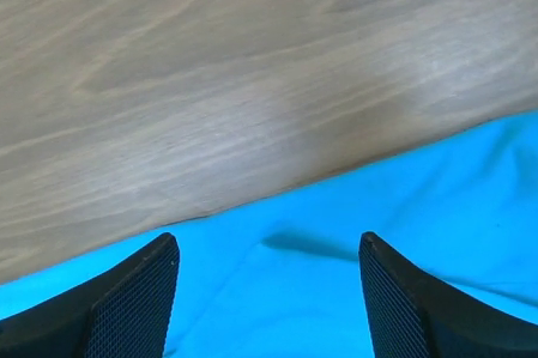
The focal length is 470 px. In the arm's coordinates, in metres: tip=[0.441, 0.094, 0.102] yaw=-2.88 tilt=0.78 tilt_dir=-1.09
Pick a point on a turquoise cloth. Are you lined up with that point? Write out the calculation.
Turquoise cloth: at (536, 210)
Where the gripper would land if lowered straight down: (308, 203)
Offset right in the picture ≈ 0.103 m
Offset up in the picture ≈ -0.001 m
Picture right, in the arm's axes = (cos(yaw), sin(yaw)) = (cos(-2.88), sin(-2.88)) = (-0.966, -0.259)
Picture up, in the arm's axes = (-sin(yaw), cos(yaw)) = (0.259, -0.966)
Move = offset right × picture right + offset up × picture up = 0.103 × (-0.966, -0.259) + (-0.001) × (0.259, -0.966) = (-0.100, -0.026) m
New position = tip + move = (0.441, 0.094) + (-0.100, -0.026) = (0.341, 0.068) m
Distance to move = √((-0.100)² + (-0.026)²) = 0.103 m
Lined up (within 0.02 m)? 0.103 ≥ 0.02, so no
